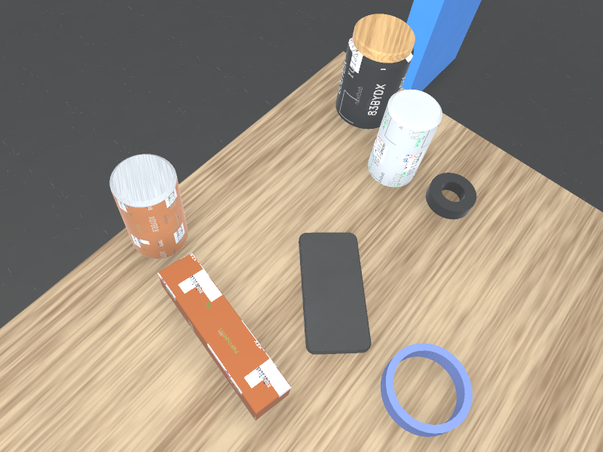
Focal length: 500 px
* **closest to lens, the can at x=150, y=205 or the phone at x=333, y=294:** the can
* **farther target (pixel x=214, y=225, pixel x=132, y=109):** pixel x=132, y=109
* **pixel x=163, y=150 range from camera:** 1623 millimetres
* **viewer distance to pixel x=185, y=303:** 528 millimetres
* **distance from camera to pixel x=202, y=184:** 652 millimetres
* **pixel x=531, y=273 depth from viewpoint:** 631 millimetres
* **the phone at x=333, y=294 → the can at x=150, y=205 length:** 230 millimetres
